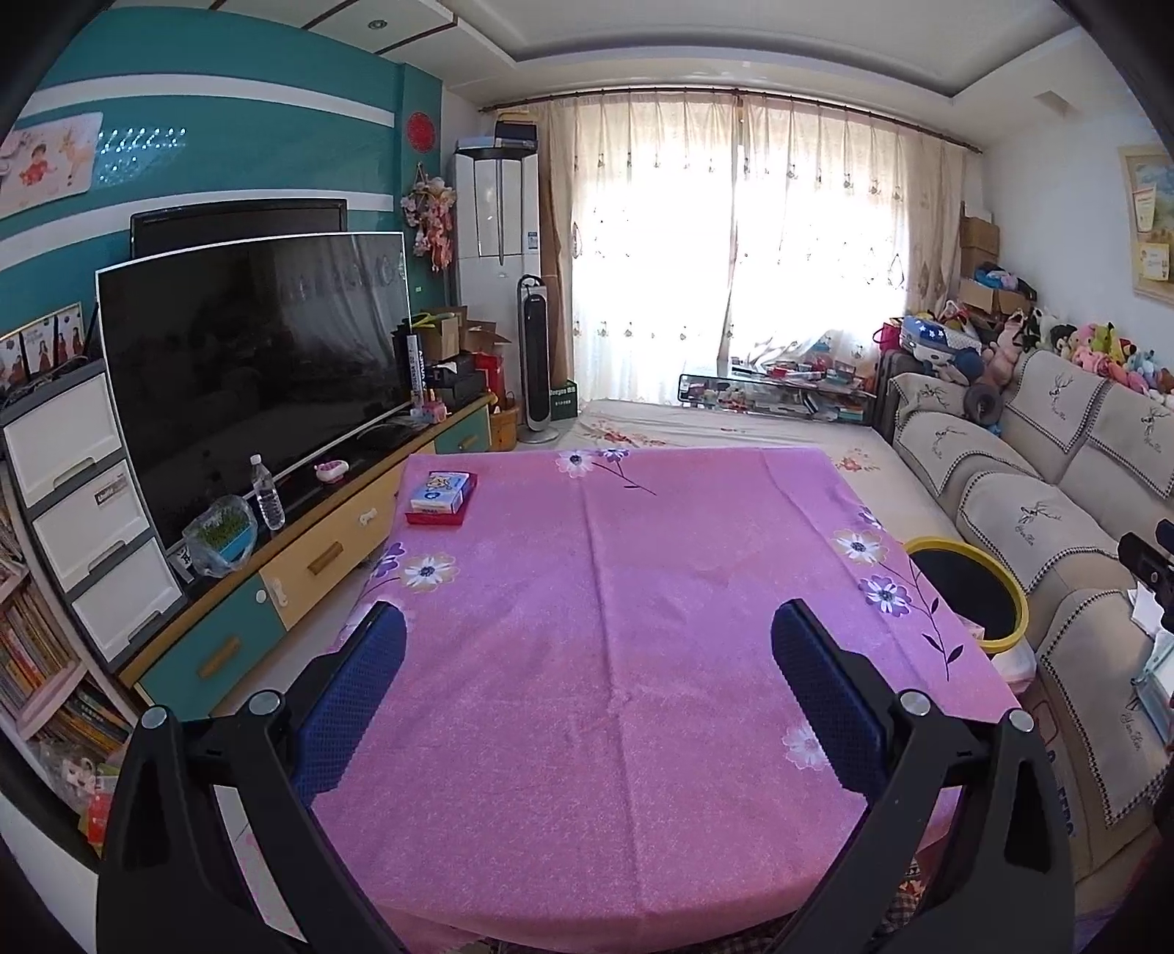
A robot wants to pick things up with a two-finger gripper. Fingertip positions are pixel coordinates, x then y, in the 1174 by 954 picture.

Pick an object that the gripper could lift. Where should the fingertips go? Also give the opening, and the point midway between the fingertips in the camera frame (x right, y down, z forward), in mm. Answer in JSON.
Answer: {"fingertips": [[407, 509], [473, 506]], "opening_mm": 86, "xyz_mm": [-176, 30, 540]}

